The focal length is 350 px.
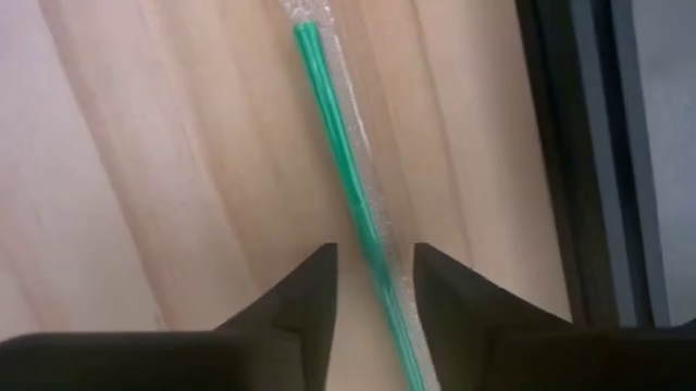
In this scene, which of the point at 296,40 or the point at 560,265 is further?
the point at 560,265

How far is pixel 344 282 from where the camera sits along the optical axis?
111 mm

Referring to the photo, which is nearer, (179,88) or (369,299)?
(179,88)

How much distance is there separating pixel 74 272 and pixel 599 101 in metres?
0.159

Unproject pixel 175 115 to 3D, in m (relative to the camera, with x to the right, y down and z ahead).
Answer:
(-0.046, -0.022, 0.094)

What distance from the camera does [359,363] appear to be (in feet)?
0.381

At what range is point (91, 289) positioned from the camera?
9.5cm

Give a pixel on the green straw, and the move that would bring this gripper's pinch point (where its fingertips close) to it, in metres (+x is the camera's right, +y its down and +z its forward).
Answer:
[347,178], offset (-0.010, -0.024, -0.004)

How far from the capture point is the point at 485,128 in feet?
0.375

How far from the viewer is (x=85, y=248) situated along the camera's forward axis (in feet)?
0.307

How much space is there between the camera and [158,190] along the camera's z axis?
0.096 metres

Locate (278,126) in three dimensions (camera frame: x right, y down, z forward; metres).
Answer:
(-0.019, -0.020, 0.100)

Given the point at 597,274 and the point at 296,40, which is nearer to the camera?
the point at 296,40

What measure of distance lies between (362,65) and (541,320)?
0.079 m

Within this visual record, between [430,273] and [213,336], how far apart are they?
6.5 cm

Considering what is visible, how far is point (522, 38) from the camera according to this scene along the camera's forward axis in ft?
0.369

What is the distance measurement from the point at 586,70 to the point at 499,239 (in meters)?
0.058

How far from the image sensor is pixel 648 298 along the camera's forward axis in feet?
0.400
